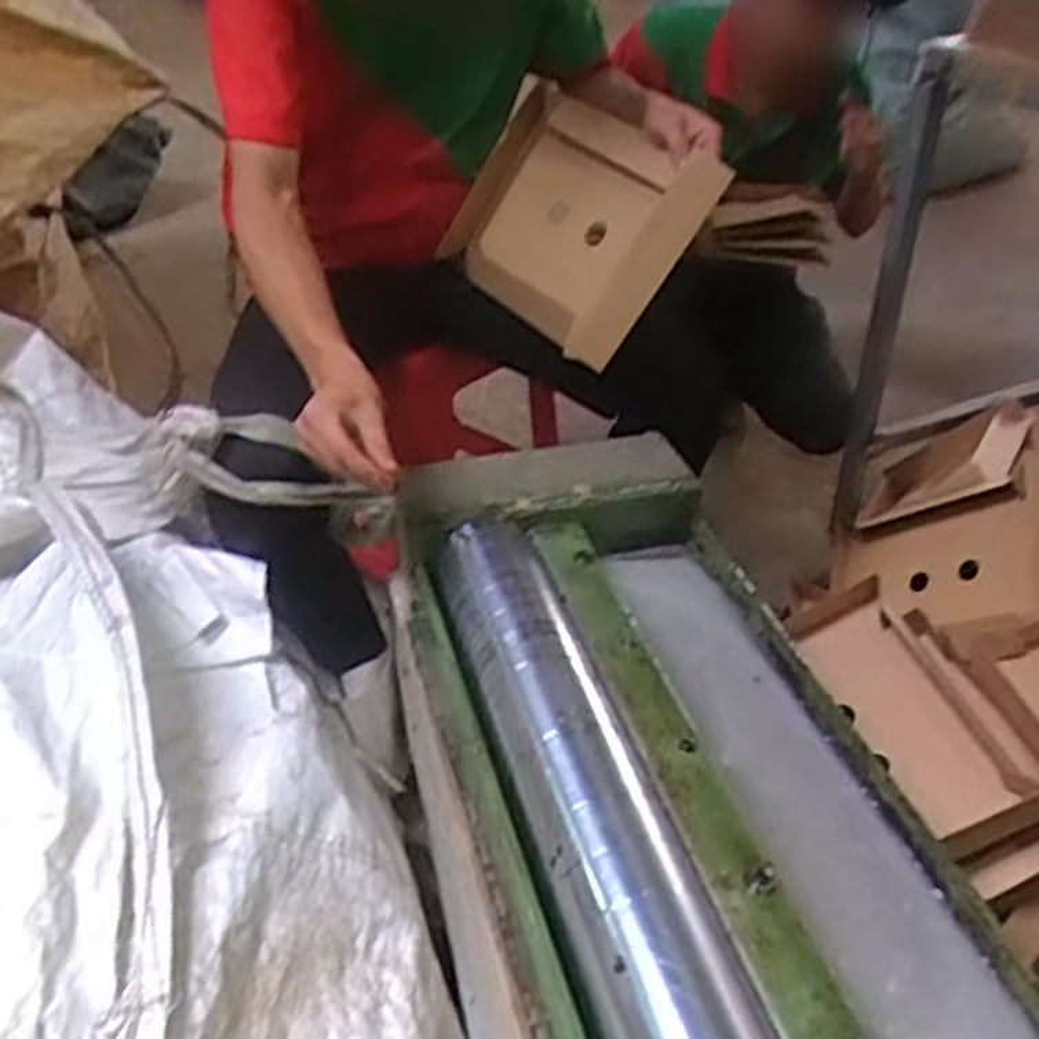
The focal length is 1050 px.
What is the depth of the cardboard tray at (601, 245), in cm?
116.8
